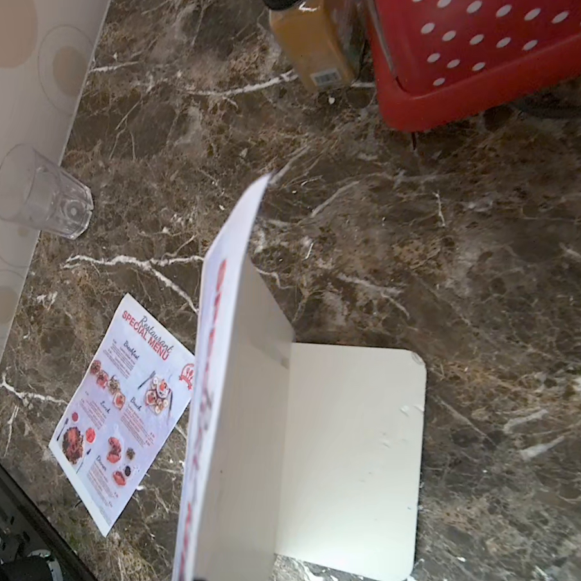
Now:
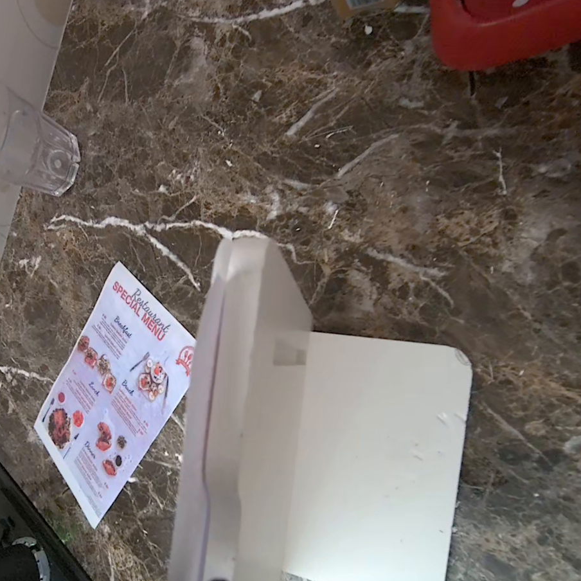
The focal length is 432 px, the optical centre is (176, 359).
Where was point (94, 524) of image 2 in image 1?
[105, 533]
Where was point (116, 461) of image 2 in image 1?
[125, 471]
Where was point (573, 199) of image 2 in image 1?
[496, 228]
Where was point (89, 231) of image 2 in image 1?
[100, 268]
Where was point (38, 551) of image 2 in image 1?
[52, 562]
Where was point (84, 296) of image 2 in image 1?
[96, 325]
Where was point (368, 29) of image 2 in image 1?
[331, 99]
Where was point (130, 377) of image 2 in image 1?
[138, 394]
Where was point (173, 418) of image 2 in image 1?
[177, 428]
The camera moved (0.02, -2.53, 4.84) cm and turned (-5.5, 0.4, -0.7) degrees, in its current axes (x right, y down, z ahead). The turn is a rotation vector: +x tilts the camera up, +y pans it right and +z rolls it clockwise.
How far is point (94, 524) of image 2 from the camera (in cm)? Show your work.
Match in image 1: (105, 533)
Lens distortion: small, but non-square pixels can throw off triangulation
Depth by eye ≈ 43.0 cm
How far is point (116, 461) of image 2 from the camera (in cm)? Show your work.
Match in image 1: (125, 471)
Lens distortion: small, but non-square pixels can throw off triangulation
Depth by eye ≈ 41.6 cm
